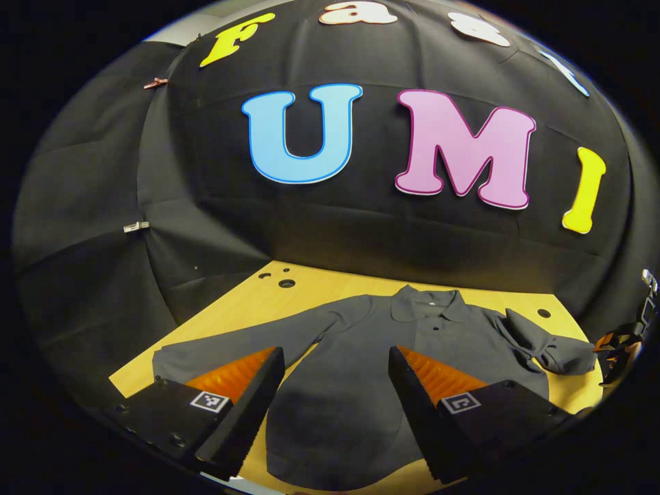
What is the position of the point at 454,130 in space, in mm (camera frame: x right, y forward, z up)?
(273, 370, 300)

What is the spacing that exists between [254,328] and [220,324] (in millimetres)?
92

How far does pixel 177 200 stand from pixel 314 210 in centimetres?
54.0

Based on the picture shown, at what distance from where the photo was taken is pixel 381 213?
1.836 feet

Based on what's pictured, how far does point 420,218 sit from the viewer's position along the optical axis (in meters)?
0.530

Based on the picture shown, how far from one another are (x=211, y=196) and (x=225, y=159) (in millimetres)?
171

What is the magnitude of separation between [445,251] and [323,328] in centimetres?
40.2

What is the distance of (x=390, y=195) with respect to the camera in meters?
0.524

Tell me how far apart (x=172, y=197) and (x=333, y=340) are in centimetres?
77.7

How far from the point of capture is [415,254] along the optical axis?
59.3 cm

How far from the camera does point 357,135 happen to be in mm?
464

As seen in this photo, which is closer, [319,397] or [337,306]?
[319,397]

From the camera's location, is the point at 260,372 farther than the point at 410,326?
No

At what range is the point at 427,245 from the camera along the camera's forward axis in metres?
0.568

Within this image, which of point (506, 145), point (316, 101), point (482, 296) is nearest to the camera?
point (506, 145)

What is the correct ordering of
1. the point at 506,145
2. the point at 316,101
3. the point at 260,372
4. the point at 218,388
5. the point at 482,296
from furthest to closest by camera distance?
the point at 482,296 > the point at 316,101 > the point at 506,145 > the point at 260,372 > the point at 218,388

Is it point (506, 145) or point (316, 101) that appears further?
point (316, 101)

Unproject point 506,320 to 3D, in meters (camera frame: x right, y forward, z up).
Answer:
(0.451, 0.401, -0.209)

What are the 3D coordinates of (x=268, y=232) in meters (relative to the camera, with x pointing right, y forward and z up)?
(-0.207, 0.719, 0.060)

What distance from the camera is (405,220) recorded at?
0.548m

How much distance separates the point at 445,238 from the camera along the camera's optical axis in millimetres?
536

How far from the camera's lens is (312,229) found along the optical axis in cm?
65.9

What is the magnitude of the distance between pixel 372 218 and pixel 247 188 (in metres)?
0.404
